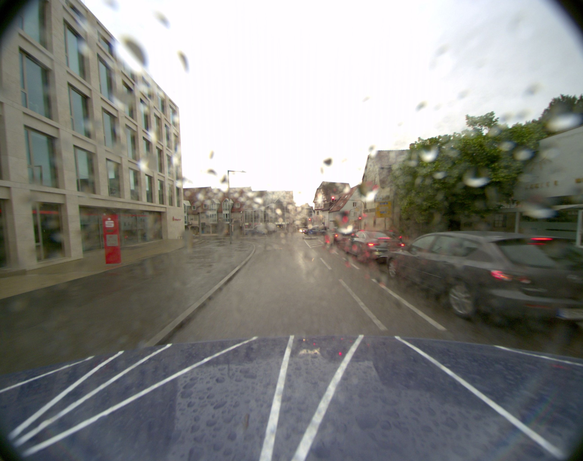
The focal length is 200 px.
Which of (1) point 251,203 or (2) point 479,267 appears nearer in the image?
(2) point 479,267

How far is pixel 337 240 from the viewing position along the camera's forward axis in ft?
52.2

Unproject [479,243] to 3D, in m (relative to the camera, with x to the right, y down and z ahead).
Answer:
(3.18, 0.19, 3.48)

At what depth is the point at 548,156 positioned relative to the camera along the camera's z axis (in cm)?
1342

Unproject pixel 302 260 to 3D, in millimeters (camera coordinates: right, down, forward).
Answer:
(492, 1409, 10623)

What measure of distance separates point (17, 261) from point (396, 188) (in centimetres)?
2672

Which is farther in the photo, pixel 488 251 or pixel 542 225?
pixel 542 225

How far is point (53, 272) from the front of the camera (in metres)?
10.2

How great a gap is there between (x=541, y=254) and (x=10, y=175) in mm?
18448

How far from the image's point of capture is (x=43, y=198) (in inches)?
431

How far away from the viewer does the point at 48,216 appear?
11386 mm

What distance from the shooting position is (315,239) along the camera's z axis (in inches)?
1040

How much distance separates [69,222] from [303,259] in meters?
14.2

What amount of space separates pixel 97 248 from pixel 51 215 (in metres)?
8.56

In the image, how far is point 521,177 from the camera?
598 inches

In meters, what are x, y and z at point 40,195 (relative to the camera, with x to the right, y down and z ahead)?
(-13.30, -1.94, 10.79)

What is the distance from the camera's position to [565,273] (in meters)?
2.85

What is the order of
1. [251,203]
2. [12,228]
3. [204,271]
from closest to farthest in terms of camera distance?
[204,271] < [12,228] < [251,203]

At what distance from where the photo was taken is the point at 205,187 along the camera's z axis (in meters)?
62.2

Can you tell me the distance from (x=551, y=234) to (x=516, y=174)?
4529 mm

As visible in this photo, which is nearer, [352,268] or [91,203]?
[352,268]

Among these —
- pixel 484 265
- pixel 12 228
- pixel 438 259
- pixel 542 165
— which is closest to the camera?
pixel 484 265

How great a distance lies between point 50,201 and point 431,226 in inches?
1015
